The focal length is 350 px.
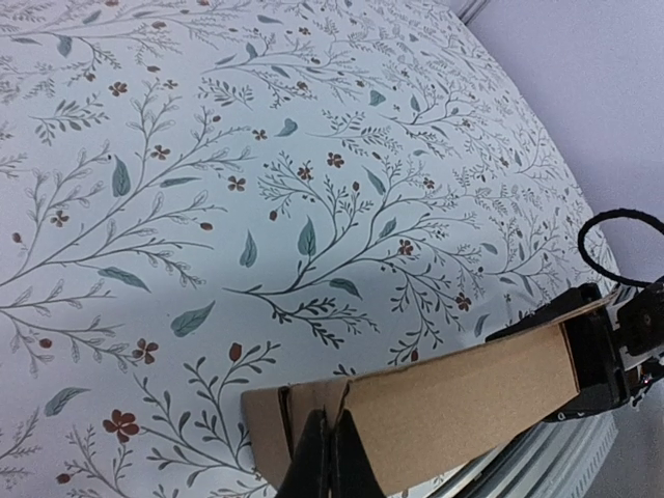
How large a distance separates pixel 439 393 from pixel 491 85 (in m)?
0.601

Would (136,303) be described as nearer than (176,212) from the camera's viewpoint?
Yes

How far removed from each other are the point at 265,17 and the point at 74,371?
403 millimetres

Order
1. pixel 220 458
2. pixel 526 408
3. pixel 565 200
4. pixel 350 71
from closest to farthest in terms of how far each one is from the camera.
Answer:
1. pixel 526 408
2. pixel 220 458
3. pixel 350 71
4. pixel 565 200

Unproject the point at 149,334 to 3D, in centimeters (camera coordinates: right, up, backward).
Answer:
(-10.4, -5.3, -18.4)

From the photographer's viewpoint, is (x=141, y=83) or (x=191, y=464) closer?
(x=191, y=464)

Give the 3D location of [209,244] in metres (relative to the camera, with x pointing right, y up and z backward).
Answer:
(-0.078, 0.000, -0.223)

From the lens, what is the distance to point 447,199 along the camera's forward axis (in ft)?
1.137

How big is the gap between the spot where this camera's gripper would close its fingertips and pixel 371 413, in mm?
30

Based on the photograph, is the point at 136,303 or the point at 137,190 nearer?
the point at 136,303

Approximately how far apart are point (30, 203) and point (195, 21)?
0.254 metres

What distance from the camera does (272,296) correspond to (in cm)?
22.7

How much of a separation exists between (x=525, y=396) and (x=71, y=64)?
412mm

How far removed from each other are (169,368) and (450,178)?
0.323m

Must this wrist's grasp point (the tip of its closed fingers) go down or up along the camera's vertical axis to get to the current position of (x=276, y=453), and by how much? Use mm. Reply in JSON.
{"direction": "down", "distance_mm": 44}

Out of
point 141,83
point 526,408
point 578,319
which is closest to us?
point 526,408

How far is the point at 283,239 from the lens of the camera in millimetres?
248

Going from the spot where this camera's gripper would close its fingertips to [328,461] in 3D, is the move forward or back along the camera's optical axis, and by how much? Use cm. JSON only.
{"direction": "back", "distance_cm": 2.0}

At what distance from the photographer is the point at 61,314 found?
0.537 feet

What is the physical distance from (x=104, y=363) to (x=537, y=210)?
0.509 m

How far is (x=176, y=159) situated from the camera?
0.238 meters

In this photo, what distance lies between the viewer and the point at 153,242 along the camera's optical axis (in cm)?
20.7

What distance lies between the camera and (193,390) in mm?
182

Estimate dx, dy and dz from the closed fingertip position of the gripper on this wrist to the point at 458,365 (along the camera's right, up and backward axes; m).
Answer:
(0.056, -0.001, -0.049)

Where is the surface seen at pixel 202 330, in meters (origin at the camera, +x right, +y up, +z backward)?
(-0.076, -0.052, -0.199)

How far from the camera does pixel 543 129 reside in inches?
23.24

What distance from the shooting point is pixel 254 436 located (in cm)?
17.3
